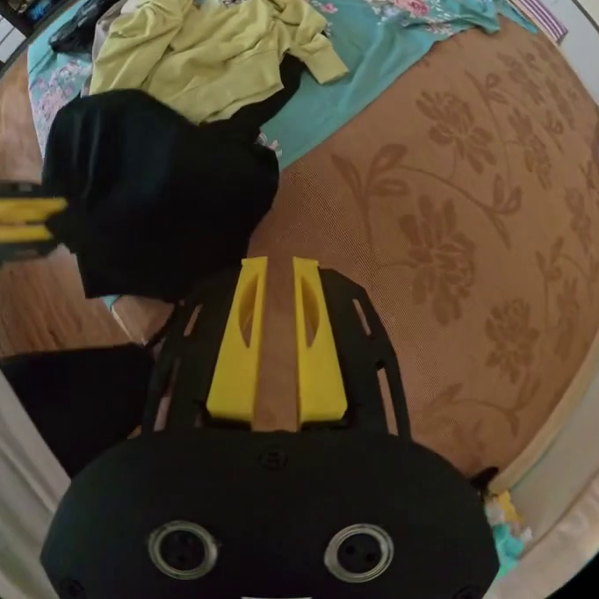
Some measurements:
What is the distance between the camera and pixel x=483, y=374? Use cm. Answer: Roughly 44.9 centimeters
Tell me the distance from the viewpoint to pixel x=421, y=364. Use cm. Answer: Roughly 43.8 centimeters
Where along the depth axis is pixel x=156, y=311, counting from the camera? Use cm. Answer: Roughly 38.0 centimeters
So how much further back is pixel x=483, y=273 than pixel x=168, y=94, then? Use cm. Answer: Roughly 12.0 centimeters
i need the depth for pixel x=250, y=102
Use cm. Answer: Roughly 35.0 centimeters
